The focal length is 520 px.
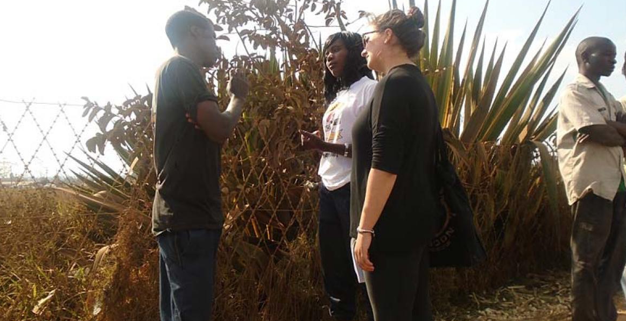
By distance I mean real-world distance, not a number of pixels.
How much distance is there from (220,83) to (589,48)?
203 centimetres

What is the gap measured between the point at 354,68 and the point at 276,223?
976 mm

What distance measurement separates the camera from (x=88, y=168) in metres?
3.61

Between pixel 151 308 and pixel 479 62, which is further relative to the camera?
pixel 479 62

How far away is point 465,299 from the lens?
3.57 meters

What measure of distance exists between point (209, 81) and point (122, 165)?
2.19ft

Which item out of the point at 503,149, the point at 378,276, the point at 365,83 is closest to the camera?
the point at 378,276

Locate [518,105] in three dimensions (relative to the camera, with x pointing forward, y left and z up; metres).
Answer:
(4.03, -1.60, 0.43)

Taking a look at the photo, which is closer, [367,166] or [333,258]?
[367,166]

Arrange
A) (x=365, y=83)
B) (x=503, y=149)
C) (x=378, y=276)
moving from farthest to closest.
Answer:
(x=503, y=149) → (x=365, y=83) → (x=378, y=276)

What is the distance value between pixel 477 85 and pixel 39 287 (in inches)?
134

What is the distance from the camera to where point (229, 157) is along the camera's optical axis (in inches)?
111

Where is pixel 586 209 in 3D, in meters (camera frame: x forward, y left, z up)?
(2.70, -1.43, -0.26)

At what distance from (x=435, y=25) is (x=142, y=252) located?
308 centimetres

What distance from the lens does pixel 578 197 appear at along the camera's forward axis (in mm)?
2710

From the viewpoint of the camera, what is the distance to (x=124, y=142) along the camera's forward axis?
256 cm

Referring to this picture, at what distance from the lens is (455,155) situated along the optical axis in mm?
3343

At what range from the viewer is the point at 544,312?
345cm

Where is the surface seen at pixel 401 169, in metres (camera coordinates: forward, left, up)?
(1.76, -0.30, -0.03)

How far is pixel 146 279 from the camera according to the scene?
264 centimetres

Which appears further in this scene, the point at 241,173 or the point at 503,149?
the point at 503,149

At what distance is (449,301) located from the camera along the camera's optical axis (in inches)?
139

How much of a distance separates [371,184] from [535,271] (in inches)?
114
